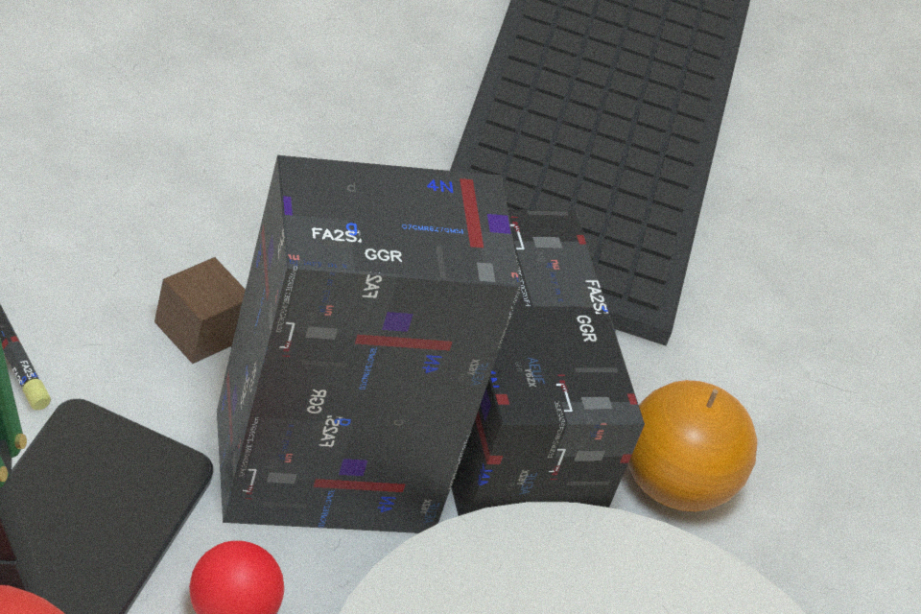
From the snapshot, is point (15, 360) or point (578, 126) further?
point (578, 126)

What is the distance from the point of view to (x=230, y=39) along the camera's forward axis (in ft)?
4.30

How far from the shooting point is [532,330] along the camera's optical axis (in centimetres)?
110.1

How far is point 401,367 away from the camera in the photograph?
1022 millimetres

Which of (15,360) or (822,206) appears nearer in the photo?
(15,360)

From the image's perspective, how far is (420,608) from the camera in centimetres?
105.9

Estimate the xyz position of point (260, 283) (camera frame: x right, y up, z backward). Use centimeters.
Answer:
(-8.4, 1.0, -103.2)

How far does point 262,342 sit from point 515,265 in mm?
110

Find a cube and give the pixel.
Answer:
[200, 309]

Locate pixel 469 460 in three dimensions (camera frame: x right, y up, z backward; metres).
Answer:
(0.004, -0.069, -1.101)

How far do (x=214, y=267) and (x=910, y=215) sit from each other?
1.334 feet

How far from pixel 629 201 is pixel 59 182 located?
28.9 centimetres

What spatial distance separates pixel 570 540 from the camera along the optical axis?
110.0 centimetres

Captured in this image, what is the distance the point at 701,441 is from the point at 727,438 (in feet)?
0.04

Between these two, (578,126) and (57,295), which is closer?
(57,295)

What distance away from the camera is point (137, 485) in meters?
1.08

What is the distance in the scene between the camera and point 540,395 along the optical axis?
1.07 m

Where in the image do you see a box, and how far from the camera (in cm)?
(363, 344), 100.9 cm

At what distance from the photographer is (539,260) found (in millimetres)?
1134
